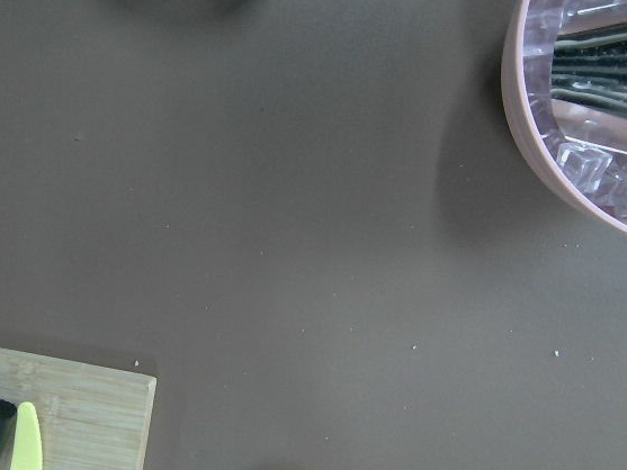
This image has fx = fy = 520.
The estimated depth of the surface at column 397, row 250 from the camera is 361 millimetres.
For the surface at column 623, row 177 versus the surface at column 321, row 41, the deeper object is the surface at column 321, row 41.
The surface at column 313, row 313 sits 362 millimetres from the camera.
